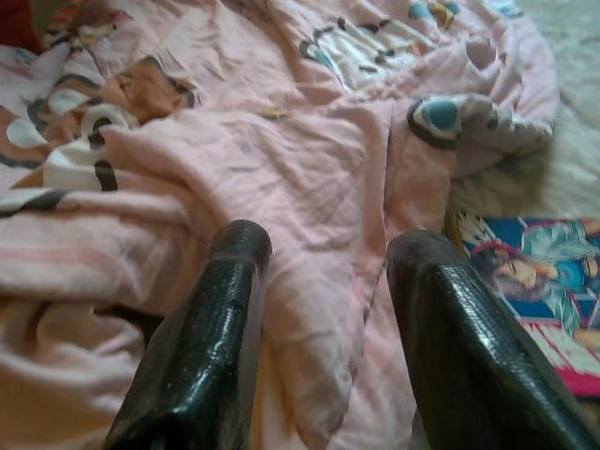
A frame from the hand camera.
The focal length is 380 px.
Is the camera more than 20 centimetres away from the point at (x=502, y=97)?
Yep.
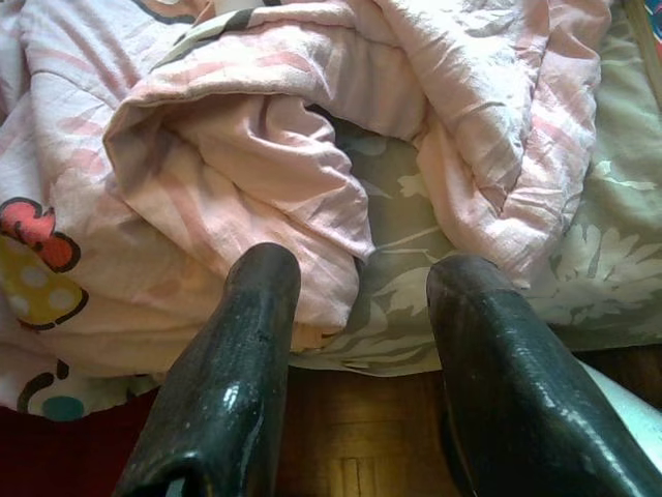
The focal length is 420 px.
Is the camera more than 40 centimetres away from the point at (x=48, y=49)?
Nope.
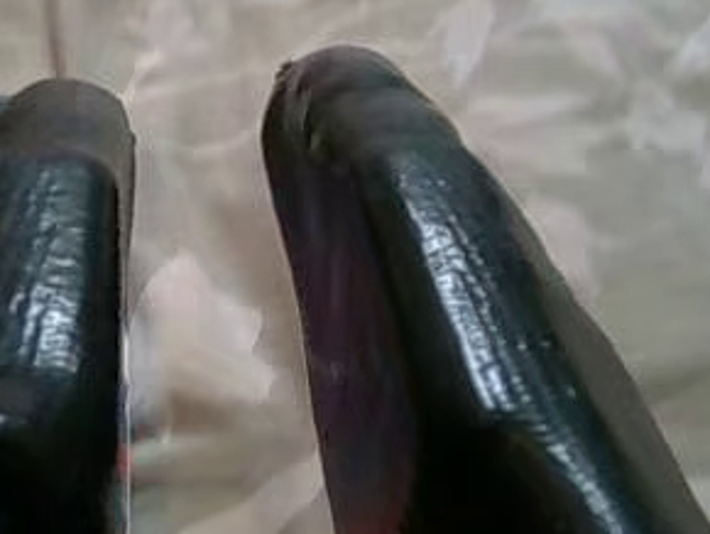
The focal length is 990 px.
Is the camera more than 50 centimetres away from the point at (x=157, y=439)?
Nope.
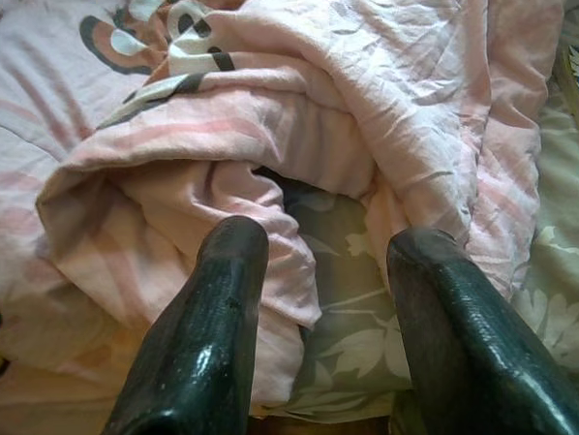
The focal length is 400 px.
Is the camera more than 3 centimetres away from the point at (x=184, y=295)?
Yep.
